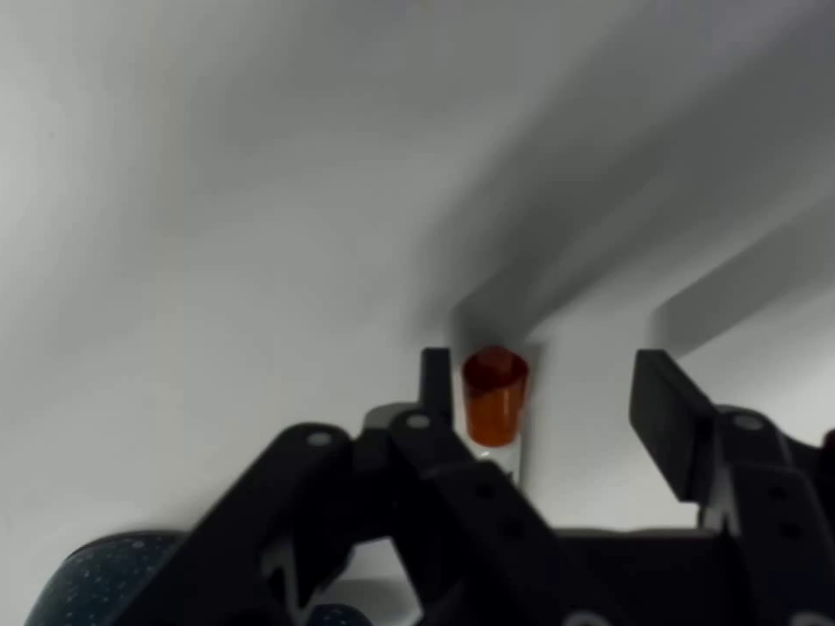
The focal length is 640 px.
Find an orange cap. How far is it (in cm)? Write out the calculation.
Pixel: (495, 370)
Opposite edges: (495, 346), (495, 446)
Span in the image = 446 - 346 = 100 px
Physical span ≈ 3.0 cm
Depth = focal length * physical span / span in the image = 640 * 3.0 / 100 = 19.2 cm
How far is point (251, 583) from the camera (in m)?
0.08
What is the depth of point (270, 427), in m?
0.20
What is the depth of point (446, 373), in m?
0.15
